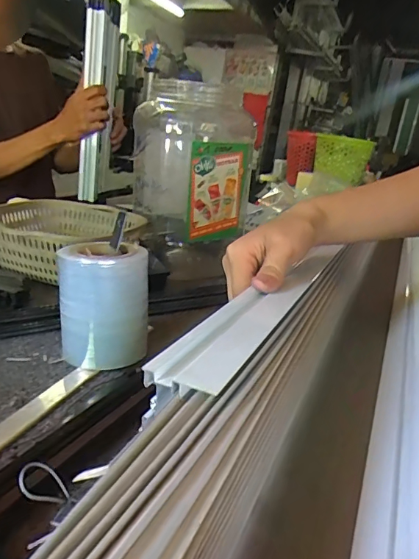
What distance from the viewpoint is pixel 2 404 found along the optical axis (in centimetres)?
34.4

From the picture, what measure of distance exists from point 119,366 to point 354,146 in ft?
6.24

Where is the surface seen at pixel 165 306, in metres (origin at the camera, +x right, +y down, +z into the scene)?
(-0.057, 0.034, 0.566)

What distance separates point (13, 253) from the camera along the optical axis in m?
0.57

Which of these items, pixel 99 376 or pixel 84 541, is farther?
pixel 99 376

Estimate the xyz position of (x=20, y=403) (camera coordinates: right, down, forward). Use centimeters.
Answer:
(-14.7, 9.7, 34.7)

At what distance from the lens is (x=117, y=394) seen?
348 mm

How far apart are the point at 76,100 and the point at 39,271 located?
50.8 cm

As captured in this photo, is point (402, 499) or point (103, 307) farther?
point (103, 307)

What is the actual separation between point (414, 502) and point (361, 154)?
2005 mm

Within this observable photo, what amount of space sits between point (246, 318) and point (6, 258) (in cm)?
41.4

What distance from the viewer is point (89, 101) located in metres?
0.93

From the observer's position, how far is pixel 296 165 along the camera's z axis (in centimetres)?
229.2

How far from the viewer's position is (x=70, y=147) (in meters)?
1.16

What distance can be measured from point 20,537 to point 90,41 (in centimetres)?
89.9

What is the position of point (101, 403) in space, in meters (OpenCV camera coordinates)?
(-0.082, 0.094, 0.337)

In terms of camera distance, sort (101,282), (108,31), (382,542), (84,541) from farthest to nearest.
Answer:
(108,31)
(101,282)
(382,542)
(84,541)

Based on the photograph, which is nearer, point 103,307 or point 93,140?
point 103,307

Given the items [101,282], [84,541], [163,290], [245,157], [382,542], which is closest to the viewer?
[84,541]

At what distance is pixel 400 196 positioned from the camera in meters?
0.45

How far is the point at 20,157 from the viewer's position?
3.402ft

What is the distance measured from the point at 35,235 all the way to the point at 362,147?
6.017 ft

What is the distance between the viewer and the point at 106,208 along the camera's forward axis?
0.72 meters
